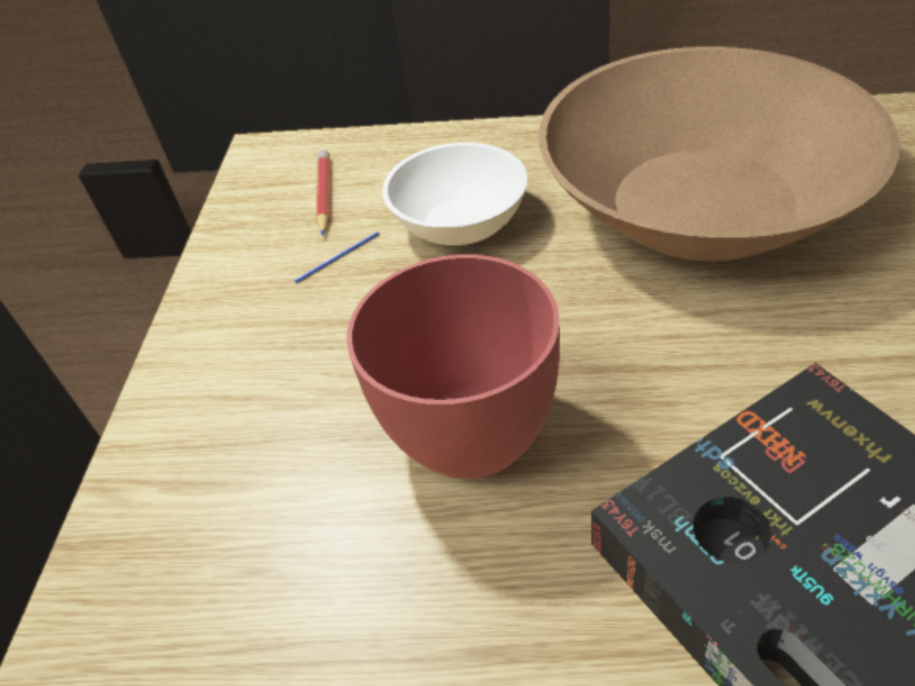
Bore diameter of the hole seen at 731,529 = 3.4 centimeters
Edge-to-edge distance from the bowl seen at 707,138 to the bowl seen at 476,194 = 2.0 centimeters
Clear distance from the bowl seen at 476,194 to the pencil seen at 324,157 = 5.2 centimeters
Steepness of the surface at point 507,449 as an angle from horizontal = 76 degrees
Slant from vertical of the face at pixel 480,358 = 22 degrees
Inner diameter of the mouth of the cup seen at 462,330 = 9.4 centimeters
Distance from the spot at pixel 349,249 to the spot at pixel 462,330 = 14.9 centimeters
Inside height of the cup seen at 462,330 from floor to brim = 7.9 centimeters
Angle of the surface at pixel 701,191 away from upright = 90 degrees
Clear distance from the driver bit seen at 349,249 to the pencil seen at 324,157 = 2.2 centimeters
